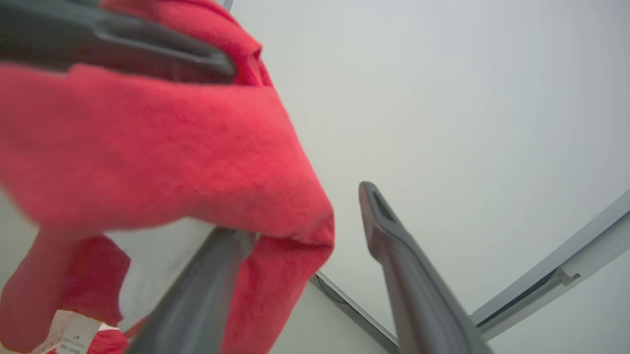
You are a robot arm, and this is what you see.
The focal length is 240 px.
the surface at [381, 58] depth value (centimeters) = 52.3
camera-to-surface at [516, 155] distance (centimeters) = 45.7
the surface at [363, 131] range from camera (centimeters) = 57.7
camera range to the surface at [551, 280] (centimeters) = 47.4
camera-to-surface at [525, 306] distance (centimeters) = 50.6
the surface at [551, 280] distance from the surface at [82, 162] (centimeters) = 72.9
